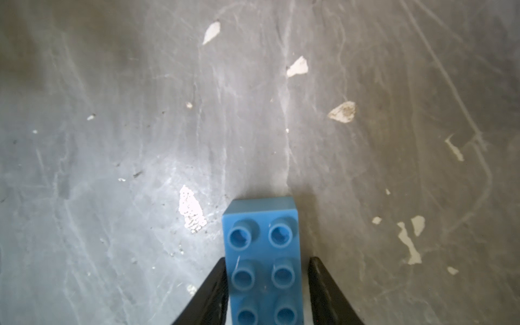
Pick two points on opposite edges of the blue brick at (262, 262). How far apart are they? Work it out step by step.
Actual span ≈ 3.1 cm
Opposite edges: (226, 265), (300, 260)
Span in the image = √((300 - 226)² + (265 - 260)²) = 74 px
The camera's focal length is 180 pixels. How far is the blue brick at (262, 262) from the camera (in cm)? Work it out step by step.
Depth = focal length · actual span / span in the image = 180 · 3.1 / 74 = 7.5 cm
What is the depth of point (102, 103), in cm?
9.1
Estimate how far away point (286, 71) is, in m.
0.088
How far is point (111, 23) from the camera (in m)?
0.087
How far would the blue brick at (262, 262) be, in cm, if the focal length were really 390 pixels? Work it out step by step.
Depth = focal length · actual span / span in the image = 390 · 3.1 / 74 = 16.3 cm
